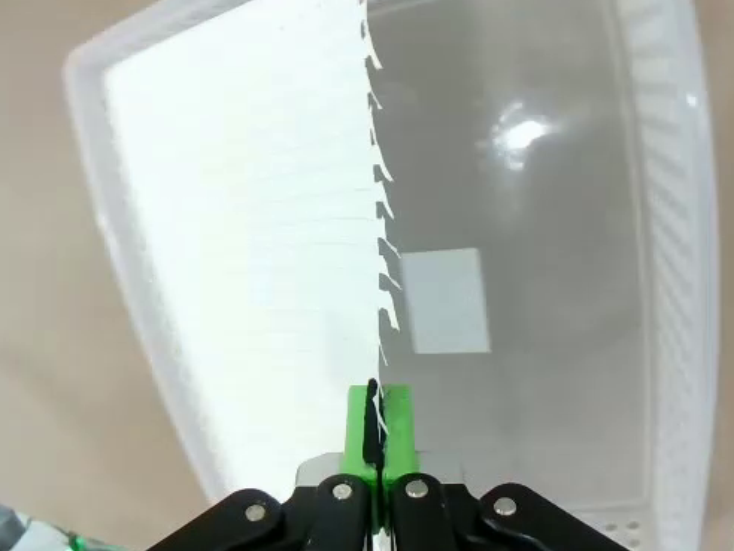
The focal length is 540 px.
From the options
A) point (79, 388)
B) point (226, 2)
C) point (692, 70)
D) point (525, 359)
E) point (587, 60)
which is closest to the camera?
point (692, 70)

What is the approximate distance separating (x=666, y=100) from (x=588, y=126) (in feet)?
0.19

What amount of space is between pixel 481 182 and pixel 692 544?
0.558 feet

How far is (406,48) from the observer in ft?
0.68

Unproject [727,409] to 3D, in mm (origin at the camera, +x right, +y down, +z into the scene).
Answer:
(170, 65, 213)

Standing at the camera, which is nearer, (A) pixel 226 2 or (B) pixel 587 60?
(A) pixel 226 2

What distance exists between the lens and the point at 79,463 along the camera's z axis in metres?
0.41

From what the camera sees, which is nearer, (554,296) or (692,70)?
(692,70)

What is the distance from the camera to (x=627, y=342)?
0.22 metres

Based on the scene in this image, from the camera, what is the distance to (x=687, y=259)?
0.14 m

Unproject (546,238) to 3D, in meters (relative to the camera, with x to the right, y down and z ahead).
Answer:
(0.074, -0.015, 0.215)

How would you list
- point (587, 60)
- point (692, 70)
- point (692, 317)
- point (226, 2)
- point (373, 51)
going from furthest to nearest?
point (373, 51) → point (587, 60) → point (226, 2) → point (692, 317) → point (692, 70)

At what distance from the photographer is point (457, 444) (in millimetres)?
266

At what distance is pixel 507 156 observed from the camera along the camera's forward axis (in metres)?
0.21

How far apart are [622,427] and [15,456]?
0.56 m

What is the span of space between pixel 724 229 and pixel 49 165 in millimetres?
372

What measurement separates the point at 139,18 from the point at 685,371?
22.3 centimetres

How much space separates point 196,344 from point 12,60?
9.67 inches

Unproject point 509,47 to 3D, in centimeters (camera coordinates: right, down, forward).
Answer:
(5.5, -8.9, 19.5)

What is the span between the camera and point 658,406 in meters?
0.22

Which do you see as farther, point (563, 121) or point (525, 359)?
point (525, 359)

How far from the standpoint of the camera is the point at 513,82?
0.652 ft

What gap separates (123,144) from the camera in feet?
0.66
